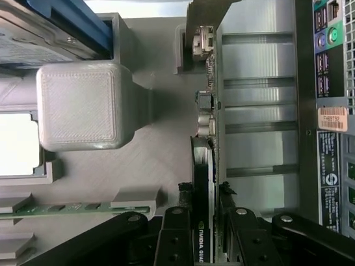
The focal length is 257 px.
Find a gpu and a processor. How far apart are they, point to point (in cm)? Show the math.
Gpu: at (203, 169), depth ≈ 13.9 cm
Processor: at (11, 149), depth ≈ 20.0 cm
Offset across the image ≈ 14.9 cm
Depth offset = 20.0 - 13.9 = 6.1 cm
Total distance = sqrt(offset across the image^2 + depth offset^2) = sqrt(14.9^2 + 6.1^2) = 16.1 cm
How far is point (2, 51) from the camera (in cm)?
14.7
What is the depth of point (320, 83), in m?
0.21
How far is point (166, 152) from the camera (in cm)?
22.5
